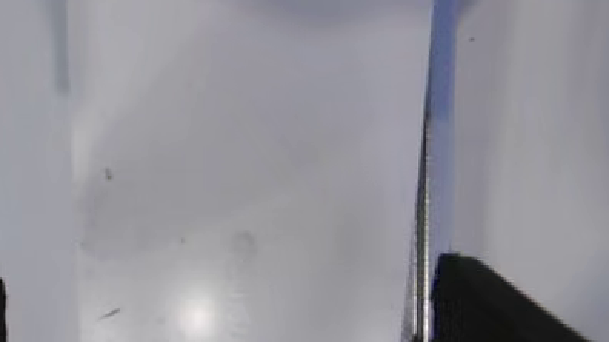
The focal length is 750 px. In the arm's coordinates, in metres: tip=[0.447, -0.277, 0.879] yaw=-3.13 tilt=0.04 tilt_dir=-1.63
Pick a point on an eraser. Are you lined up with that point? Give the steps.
Eraser: at (248, 207)
Going straight down, the gripper lands at: (211, 229)
Gap right in the image ~ 0.007 m
Gap up in the image ~ 0.005 m
Image right, in the arm's axes = (cos(yaw), sin(yaw)) = (cos(-3.13), sin(-3.13)) = (-1.000, -0.012)
Image up, in the arm's axes = (-sin(yaw), cos(yaw)) = (0.012, -1.000)
Move = gap right * image right + gap up * image up = 0.007 * (-1.000, -0.012) + 0.005 * (0.012, -1.000) = (-0.007, -0.005) m
New position = tip + move = (0.447, -0.277) + (-0.007, -0.005) = (0.440, -0.282) m
Distance to move = sqrt((-0.007)**2 + (-0.005)**2) = 0.009 m
Lined up (within 0.02 m)? 0.009 < 0.02, so yes
